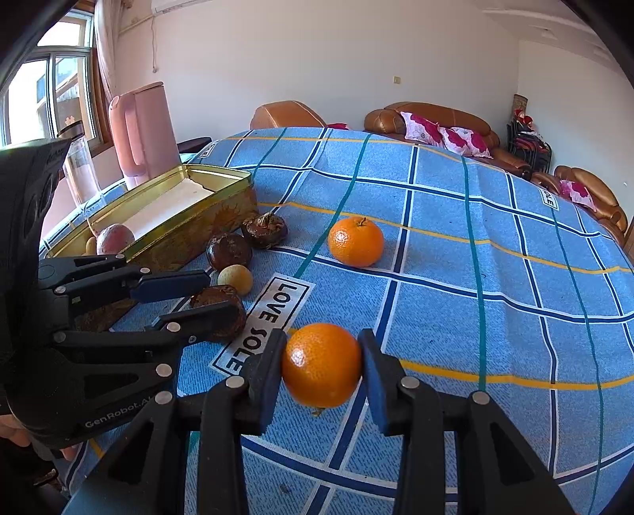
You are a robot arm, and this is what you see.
From where the picture was taken, the surface at [291, 311] is about 0.174 meters away.
Measured from the camera, the surface at [371, 111] sits behind the surface at [200, 120] by 0.376 meters.
From where the picture was taken, the surface at [309, 82] is about 1.884 meters away.
The camera sees the surface at [373, 279] at a depth of 0.196 meters.
The picture puts the surface at [334, 350] at a depth of 0.094 meters.
